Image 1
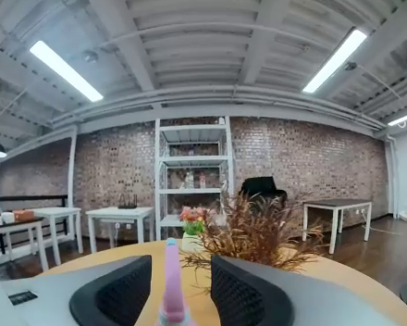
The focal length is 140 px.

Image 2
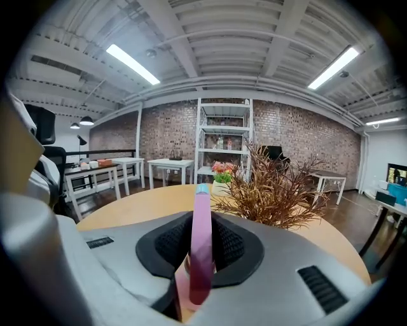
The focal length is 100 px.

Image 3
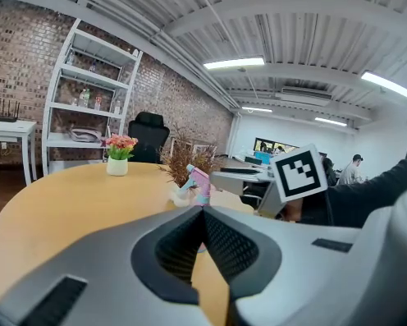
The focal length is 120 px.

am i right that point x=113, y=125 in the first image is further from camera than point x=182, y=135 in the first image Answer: yes
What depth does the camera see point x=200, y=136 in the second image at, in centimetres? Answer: It's roughly 222 cm from the lens.
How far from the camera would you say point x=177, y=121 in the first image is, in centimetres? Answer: 270 cm, roughly.
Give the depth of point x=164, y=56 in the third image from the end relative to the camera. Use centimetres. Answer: Point x=164, y=56 in the third image from the end sits about 194 cm away.
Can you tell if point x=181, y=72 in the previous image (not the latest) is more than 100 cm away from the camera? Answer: yes
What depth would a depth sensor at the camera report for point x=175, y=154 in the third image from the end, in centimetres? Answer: Somewhere near 254 cm.
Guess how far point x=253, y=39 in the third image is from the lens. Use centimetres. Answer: About 162 cm from the camera.
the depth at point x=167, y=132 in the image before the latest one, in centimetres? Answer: The camera is 268 cm from point x=167, y=132 in the image before the latest one.
